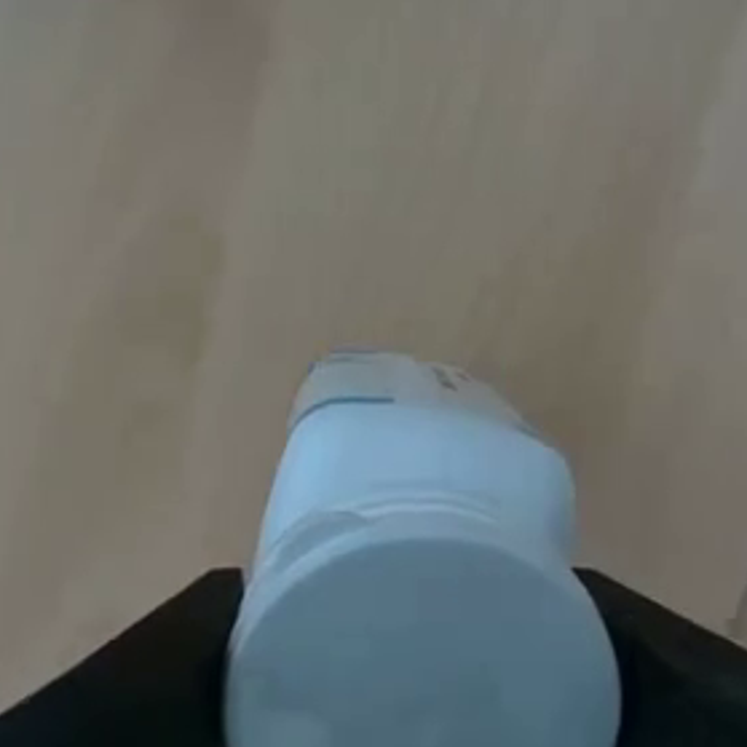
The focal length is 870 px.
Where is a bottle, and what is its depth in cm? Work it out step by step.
Position in the image: (421, 700)
Endpoints: (250, 583), (616, 674)
Size in pixels = √((616 − 250)² + (674 − 583)²) = 377 px
Physical size ≈ 3.5 cm
Depth = focal length × physical size ÷ size in pixels = 870 × 3.5 ÷ 377 = 8.1 cm
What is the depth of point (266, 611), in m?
0.079
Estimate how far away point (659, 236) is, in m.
0.155
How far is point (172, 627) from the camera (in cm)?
8.5
